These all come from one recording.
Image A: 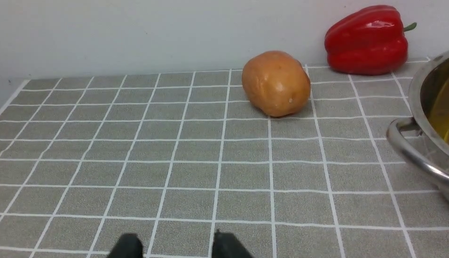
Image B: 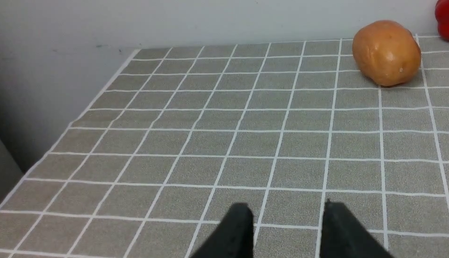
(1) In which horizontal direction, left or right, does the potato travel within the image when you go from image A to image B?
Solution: right
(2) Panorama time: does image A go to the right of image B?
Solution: yes
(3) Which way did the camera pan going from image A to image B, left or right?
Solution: left
